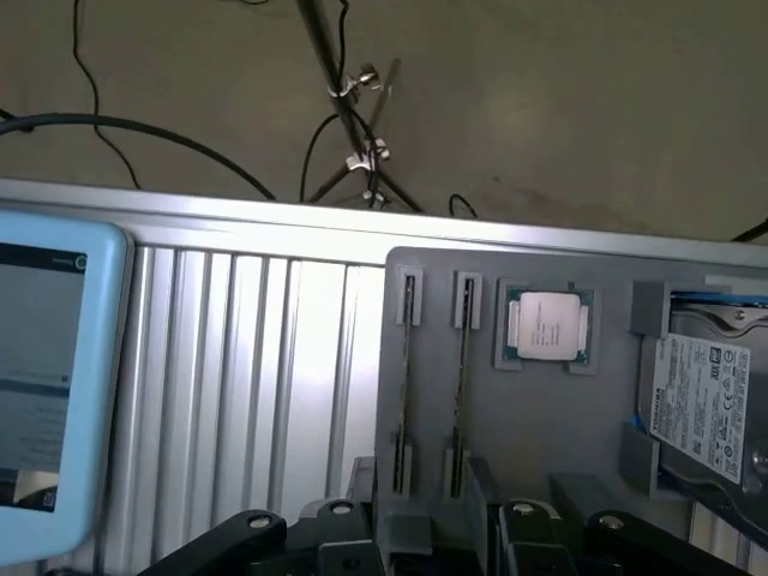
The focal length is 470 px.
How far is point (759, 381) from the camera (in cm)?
20.2
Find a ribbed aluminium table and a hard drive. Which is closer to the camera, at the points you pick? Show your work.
Ribbed aluminium table: at (265, 359), depth ≈ 32.6 cm
Hard drive: at (707, 401), depth ≈ 23.3 cm
Compare the depths: 23.3 < 32.6
Answer: hard drive
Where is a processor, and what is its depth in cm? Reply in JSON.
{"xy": [546, 324], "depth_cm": 29.4}
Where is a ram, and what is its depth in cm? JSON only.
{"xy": [406, 373], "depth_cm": 29.3}
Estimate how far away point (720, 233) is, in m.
1.145
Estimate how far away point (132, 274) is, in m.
0.327
